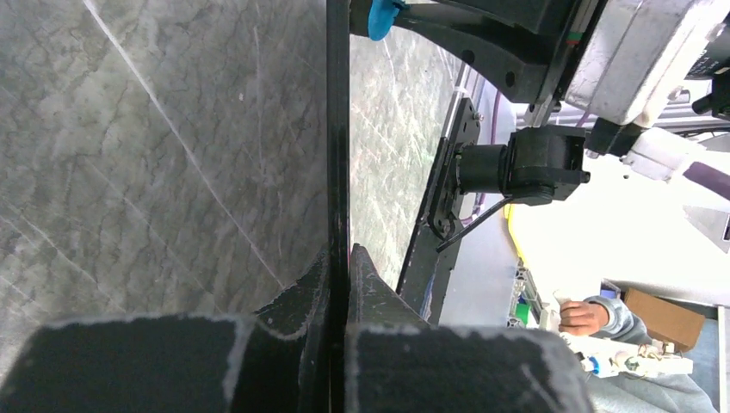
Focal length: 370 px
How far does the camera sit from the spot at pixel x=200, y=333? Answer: I'd estimate 3.3 centimetres.
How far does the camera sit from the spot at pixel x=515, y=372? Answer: I'd estimate 3.1 centimetres.
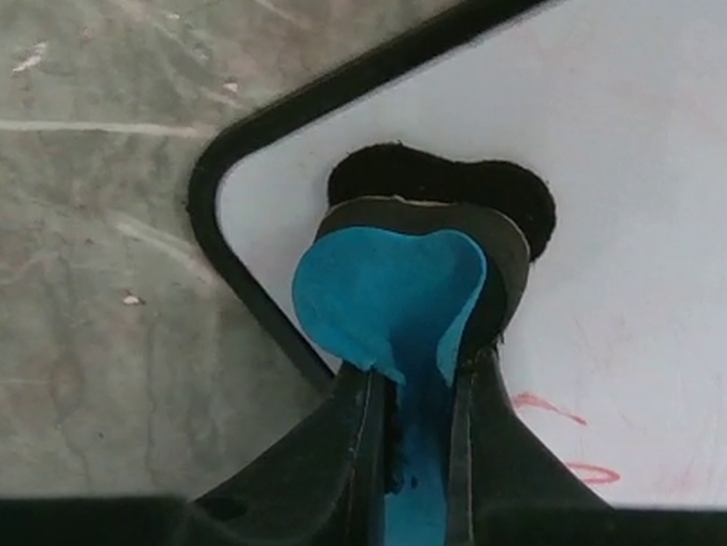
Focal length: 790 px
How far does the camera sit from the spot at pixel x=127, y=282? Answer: I'd estimate 15.4 centimetres.
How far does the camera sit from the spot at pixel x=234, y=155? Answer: I'd estimate 15.4 centimetres.
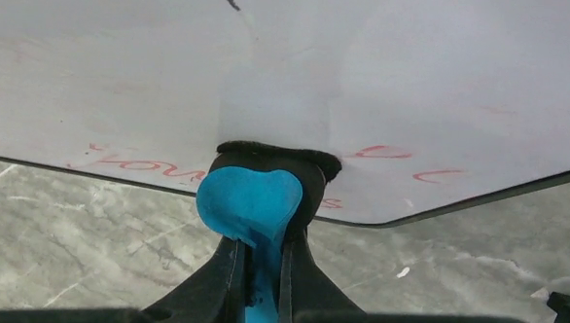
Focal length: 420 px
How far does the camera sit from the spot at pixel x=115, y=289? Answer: I'd estimate 24.8 centimetres.
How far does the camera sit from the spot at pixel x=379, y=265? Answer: I'd estimate 22.8 centimetres.
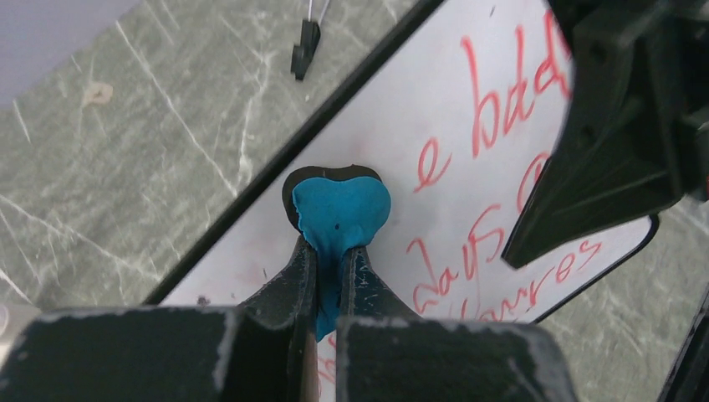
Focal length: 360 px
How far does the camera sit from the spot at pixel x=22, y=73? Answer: I'd estimate 41.3 centimetres.
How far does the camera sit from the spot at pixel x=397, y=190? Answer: I'd estimate 15.3 centimetres.
